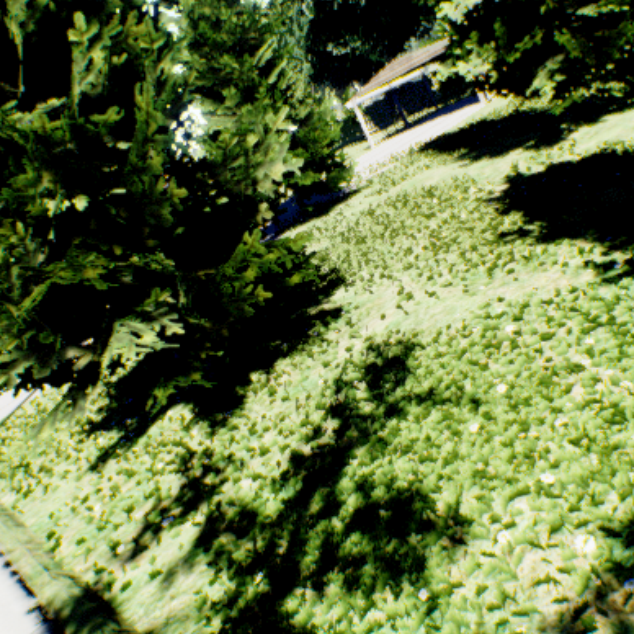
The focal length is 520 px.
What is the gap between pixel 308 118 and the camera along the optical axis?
60.1 ft

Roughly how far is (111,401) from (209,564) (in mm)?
6190

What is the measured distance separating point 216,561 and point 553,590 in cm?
251

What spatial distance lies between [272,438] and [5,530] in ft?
11.6

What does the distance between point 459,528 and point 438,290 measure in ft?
13.7

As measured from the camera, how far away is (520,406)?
398 cm

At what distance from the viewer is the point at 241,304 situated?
238 inches

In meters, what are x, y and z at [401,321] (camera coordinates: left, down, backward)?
(-1.12, 0.04, -6.78)

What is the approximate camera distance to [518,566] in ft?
9.74

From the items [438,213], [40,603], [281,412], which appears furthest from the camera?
[438,213]

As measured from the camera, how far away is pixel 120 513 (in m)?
5.78

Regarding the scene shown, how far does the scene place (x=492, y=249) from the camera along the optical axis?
7444mm

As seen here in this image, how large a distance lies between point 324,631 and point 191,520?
2.04 meters

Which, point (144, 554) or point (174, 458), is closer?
point (144, 554)

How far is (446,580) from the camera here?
3093 mm

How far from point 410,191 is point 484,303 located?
949 cm

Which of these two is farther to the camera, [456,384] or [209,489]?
[209,489]

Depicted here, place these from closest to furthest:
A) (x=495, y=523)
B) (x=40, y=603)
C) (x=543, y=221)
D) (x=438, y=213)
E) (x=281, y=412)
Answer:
(x=495, y=523), (x=40, y=603), (x=281, y=412), (x=543, y=221), (x=438, y=213)

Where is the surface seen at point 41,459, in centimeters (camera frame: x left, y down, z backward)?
(431, 222, -865)

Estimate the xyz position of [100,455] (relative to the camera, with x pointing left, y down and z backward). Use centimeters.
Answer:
(300, 190, -761)

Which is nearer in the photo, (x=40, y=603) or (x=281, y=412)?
(x=40, y=603)

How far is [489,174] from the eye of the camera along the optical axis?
476 inches

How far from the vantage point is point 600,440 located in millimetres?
3320
